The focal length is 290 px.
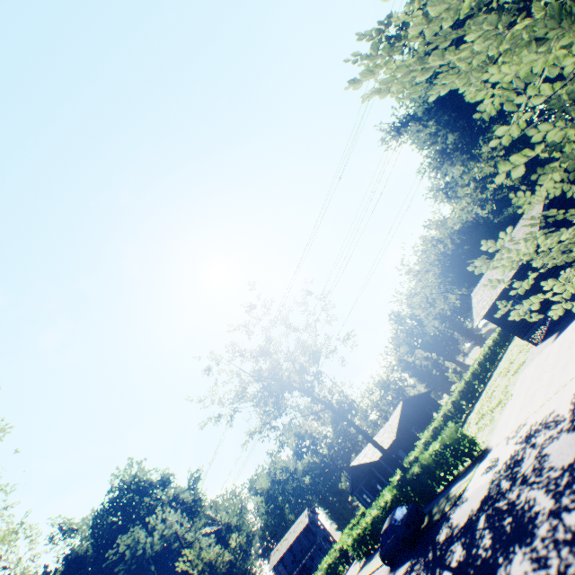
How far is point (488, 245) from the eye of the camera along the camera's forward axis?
184 centimetres

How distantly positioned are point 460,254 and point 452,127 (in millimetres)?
19662

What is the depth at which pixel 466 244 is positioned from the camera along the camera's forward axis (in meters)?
50.2

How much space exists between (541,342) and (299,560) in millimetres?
60228

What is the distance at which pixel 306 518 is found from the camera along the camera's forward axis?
59125 mm

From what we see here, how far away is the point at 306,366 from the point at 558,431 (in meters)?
20.3

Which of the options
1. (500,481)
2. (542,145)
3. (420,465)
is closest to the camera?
(542,145)

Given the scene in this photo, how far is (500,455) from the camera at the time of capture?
45.5 ft

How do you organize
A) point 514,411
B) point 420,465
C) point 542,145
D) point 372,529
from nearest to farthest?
1. point 542,145
2. point 514,411
3. point 420,465
4. point 372,529

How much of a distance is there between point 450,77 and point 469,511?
17.4 metres

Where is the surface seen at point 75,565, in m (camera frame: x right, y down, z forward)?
(-23.16, 30.44, 31.47)

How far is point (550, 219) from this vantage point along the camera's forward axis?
1.53m

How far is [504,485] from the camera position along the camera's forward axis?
11.4 meters

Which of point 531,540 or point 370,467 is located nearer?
point 531,540

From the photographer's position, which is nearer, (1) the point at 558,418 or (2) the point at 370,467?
(1) the point at 558,418

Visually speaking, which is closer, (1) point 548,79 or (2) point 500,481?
(2) point 500,481

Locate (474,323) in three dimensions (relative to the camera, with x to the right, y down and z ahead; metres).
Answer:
(17.55, 3.41, 26.94)

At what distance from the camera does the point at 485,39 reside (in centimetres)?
136

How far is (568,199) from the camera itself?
2081 centimetres

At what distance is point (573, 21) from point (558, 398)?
16.4 m

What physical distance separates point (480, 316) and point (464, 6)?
30.6m

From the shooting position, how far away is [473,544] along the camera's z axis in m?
10.4

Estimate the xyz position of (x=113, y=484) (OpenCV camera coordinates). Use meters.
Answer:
(-22.98, 26.07, 38.00)
